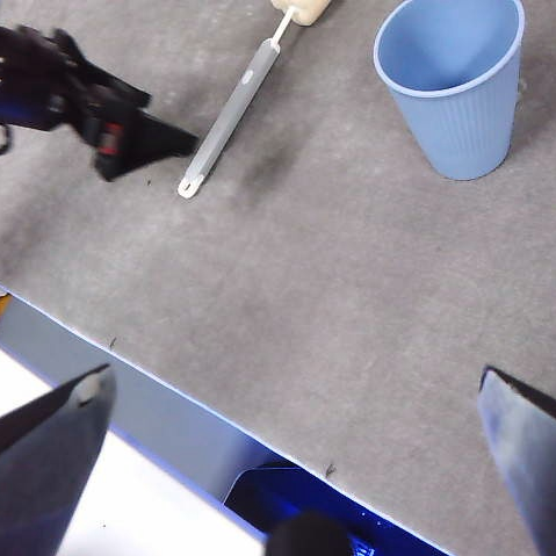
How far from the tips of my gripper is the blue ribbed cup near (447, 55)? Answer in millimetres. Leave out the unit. 288
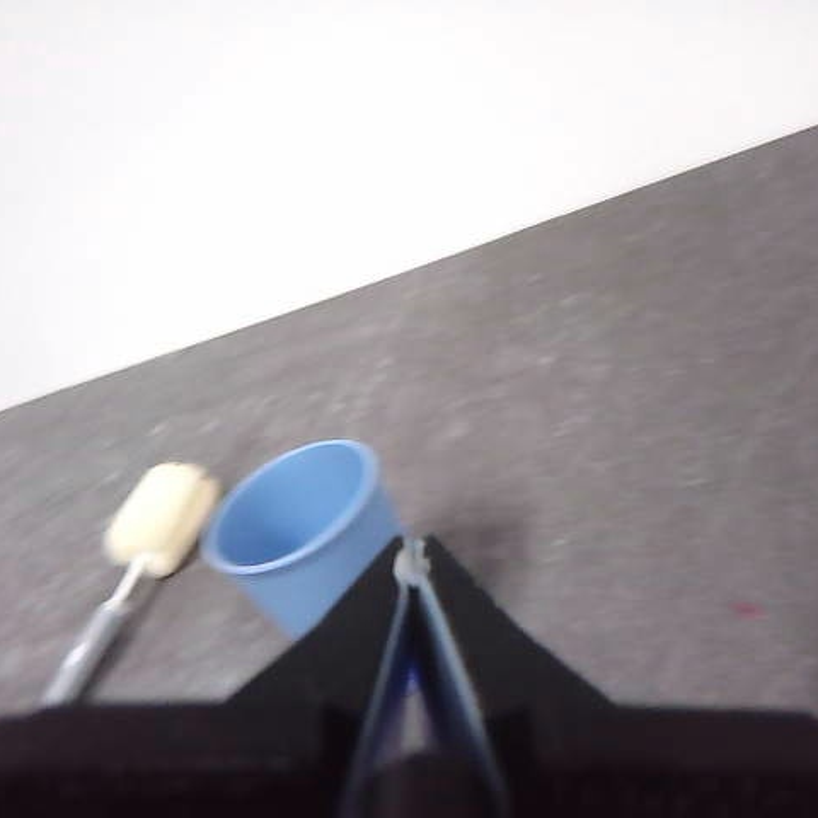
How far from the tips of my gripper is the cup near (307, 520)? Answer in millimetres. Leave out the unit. 253
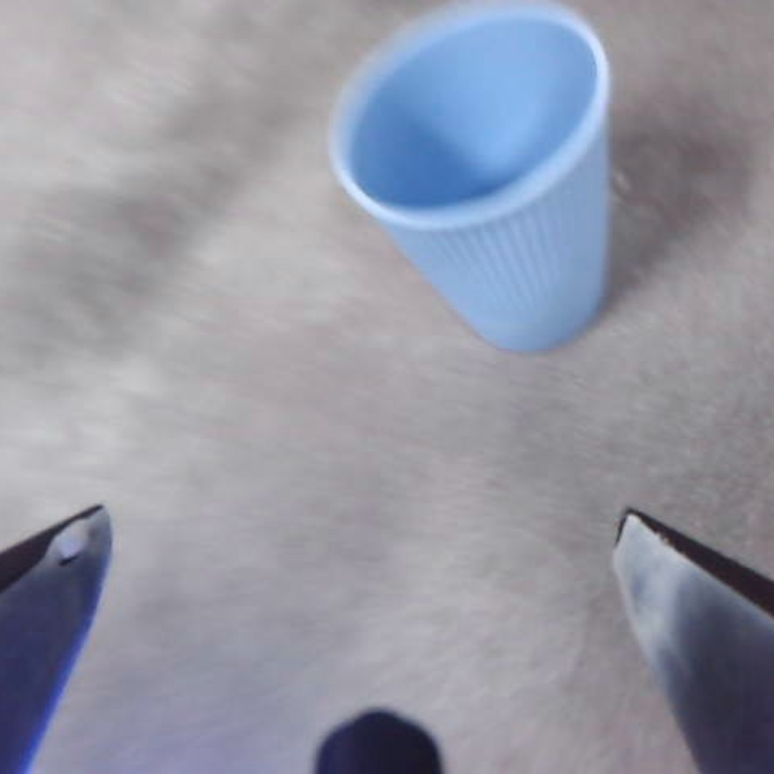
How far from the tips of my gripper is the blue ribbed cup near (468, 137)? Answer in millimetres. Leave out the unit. 178
